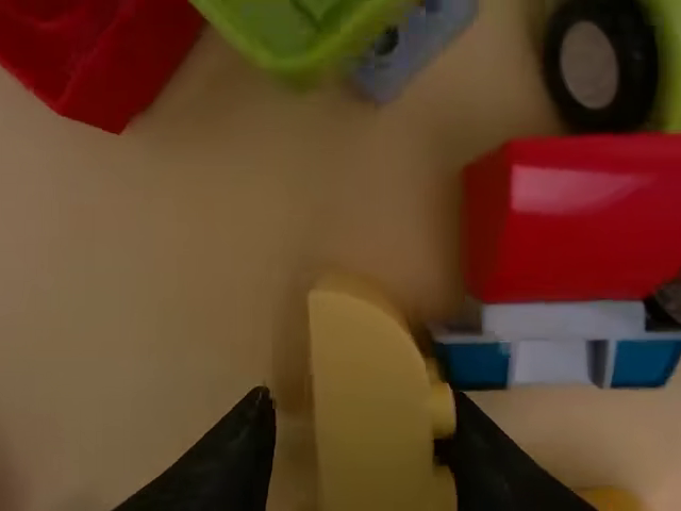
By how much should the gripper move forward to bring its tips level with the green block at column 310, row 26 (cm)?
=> 1.9 centimeters
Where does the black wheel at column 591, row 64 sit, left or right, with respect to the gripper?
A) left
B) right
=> B
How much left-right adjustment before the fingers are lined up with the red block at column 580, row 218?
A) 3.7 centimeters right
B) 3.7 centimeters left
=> A
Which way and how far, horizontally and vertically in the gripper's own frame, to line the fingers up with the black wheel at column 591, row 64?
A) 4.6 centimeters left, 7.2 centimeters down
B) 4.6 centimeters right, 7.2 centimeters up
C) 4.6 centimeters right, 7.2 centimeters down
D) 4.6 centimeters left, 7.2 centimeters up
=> B
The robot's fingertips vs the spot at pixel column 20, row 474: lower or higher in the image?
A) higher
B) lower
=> A
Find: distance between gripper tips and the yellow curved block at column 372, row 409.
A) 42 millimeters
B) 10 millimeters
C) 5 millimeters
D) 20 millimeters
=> D
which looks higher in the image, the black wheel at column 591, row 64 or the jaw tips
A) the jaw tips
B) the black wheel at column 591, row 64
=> B
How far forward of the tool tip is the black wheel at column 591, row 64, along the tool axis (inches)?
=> 0.7 inches
